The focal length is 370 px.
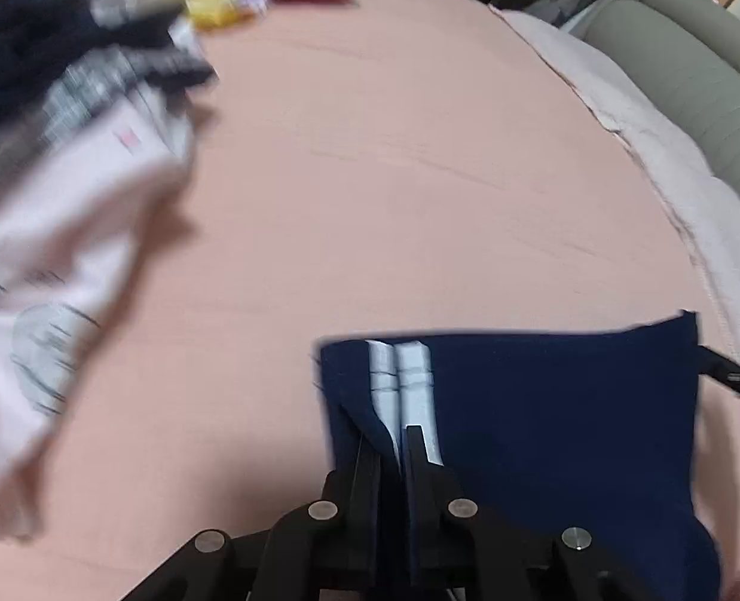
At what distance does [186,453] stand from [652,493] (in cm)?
23.4

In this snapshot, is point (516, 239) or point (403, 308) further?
point (516, 239)

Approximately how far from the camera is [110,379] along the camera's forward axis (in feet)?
0.356

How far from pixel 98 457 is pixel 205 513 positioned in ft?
0.144

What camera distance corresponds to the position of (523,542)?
0.056m

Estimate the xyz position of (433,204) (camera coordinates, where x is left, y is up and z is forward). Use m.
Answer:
(-0.037, 0.058, 0.213)

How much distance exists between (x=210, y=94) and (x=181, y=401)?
0.688ft

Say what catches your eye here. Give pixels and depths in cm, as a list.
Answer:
- navy garment (546,424): 14.7 cm
- pink bed sheet (397,155): 22.9 cm

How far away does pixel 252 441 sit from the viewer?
116mm

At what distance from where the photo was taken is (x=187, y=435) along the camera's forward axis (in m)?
0.109

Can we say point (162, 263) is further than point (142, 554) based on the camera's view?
Yes

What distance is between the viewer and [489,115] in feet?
1.076

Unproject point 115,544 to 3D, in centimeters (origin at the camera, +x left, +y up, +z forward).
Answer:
(8.7, -7.6, 8.0)

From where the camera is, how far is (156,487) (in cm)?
9.6

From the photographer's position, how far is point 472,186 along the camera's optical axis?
0.781ft

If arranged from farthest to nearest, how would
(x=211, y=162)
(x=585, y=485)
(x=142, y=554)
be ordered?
(x=211, y=162), (x=585, y=485), (x=142, y=554)

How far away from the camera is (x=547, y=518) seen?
123mm

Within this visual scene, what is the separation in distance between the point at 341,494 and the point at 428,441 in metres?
0.059
